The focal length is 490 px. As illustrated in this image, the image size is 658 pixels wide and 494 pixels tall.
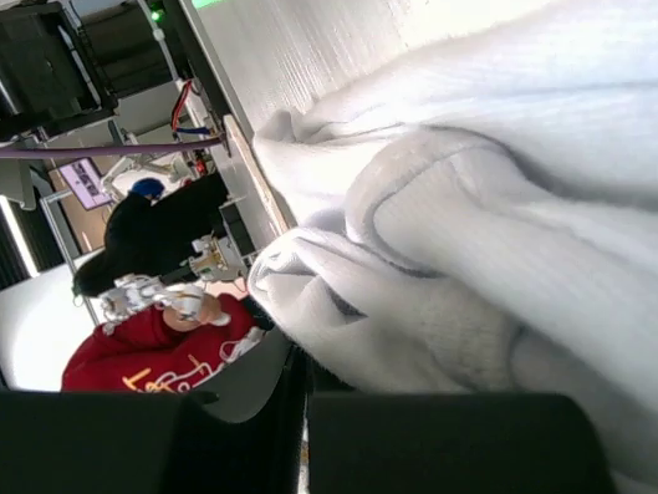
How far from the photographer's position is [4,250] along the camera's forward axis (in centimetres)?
322.0

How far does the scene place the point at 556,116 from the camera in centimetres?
6.1

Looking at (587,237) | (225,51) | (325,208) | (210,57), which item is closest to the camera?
(587,237)

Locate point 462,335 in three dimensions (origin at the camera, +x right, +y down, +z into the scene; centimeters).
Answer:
(2.0, 1.3, 7.3)

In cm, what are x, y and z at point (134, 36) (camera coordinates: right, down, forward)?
(-14.0, -15.2, 35.1)

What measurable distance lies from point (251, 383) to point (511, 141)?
55 mm

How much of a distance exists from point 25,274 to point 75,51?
3.419 metres

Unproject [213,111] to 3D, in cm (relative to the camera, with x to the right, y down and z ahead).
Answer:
(-8.5, -10.0, 35.9)

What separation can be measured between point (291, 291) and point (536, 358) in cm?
5.6

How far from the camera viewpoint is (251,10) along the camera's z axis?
17.6 cm

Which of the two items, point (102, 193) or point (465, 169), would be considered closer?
point (465, 169)

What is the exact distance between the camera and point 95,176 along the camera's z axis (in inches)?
108.79

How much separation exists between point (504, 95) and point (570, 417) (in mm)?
48

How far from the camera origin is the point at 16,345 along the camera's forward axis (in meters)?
3.100

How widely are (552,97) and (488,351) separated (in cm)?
3.6

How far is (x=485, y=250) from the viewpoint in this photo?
66 mm

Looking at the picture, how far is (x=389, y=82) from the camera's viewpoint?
0.283 feet

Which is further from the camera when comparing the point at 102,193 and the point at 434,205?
the point at 102,193

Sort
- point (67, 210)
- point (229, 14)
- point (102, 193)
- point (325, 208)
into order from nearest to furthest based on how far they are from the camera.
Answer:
point (325, 208) → point (229, 14) → point (102, 193) → point (67, 210)

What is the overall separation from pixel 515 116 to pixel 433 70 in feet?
0.054

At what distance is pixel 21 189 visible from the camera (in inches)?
29.98

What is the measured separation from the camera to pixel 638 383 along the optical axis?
0.176 feet
